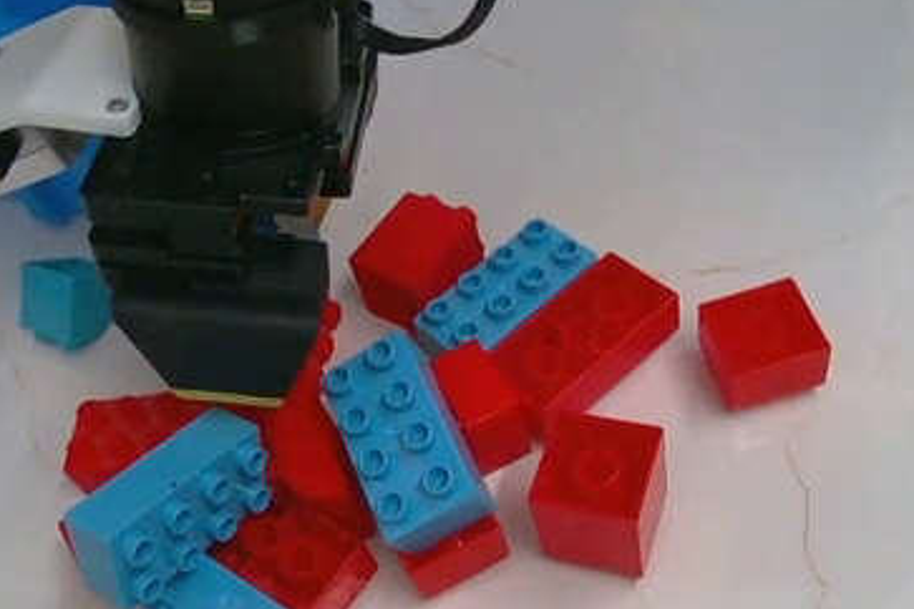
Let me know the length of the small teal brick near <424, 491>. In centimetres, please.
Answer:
6.5 centimetres
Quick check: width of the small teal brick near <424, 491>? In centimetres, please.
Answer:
3.3 centimetres
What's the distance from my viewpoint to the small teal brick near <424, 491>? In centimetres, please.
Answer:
29.3 centimetres
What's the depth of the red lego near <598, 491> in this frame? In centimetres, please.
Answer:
27.9 centimetres
